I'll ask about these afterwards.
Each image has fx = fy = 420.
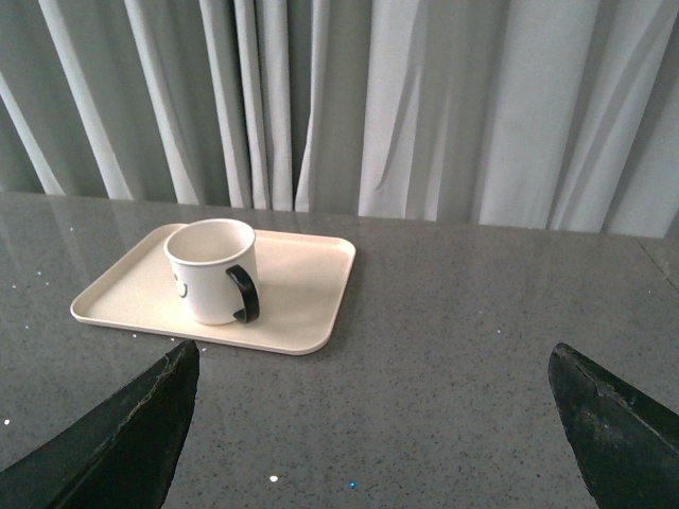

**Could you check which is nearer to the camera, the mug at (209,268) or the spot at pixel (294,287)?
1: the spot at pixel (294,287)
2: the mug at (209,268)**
2

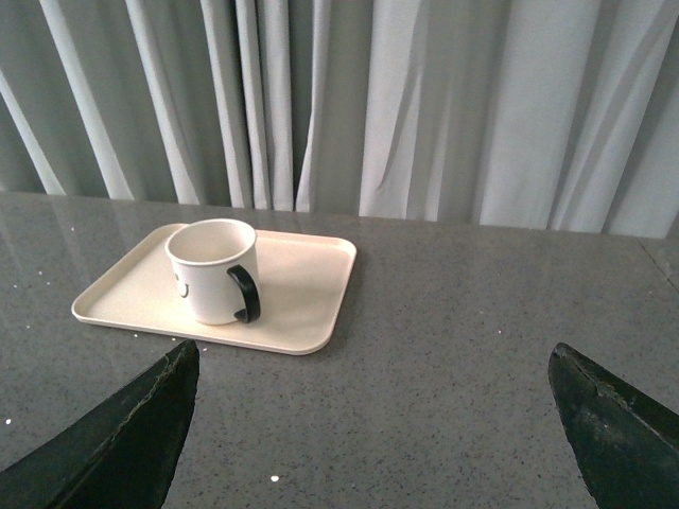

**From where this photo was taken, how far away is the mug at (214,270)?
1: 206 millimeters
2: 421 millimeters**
2

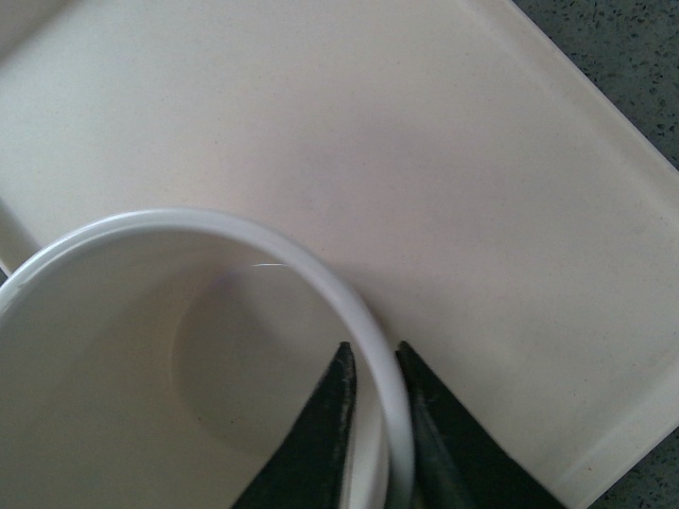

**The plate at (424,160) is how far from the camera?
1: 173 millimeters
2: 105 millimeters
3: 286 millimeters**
1

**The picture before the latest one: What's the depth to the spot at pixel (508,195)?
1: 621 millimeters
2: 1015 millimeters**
1

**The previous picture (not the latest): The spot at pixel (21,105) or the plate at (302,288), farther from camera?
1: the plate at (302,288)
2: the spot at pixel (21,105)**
2

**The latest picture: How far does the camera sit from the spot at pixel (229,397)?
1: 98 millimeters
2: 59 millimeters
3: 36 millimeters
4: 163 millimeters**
4

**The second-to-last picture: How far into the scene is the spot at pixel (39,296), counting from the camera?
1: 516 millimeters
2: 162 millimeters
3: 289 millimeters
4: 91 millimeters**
1

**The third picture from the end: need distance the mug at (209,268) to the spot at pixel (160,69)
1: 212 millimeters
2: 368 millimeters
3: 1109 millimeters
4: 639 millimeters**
2

